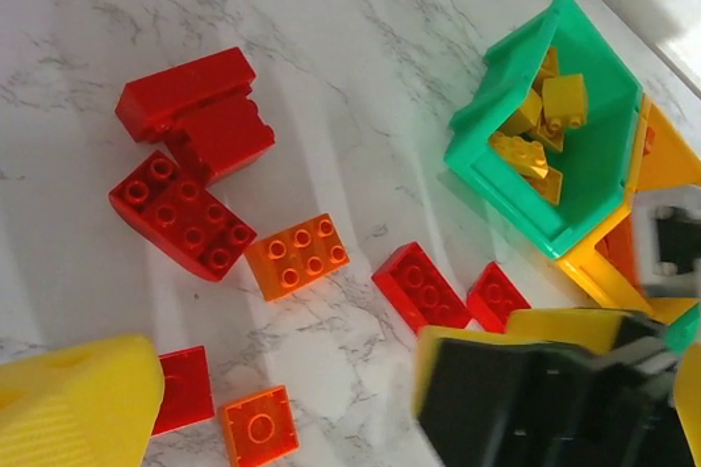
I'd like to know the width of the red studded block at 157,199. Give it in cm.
3.3
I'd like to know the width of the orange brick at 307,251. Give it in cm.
3.1
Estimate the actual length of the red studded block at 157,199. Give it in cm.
6.2
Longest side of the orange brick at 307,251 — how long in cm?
4.9
